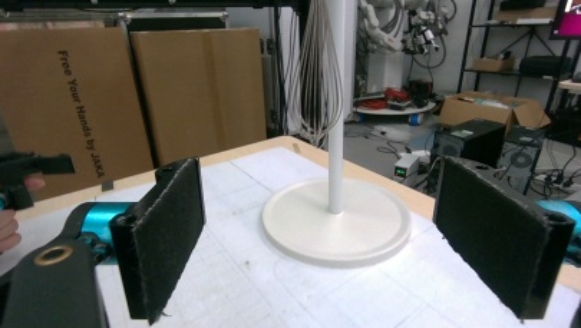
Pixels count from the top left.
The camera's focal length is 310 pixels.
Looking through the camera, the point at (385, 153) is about 239 centimeters away.
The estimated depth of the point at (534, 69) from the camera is 251 centimeters.
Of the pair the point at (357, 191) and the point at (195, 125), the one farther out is the point at (195, 125).
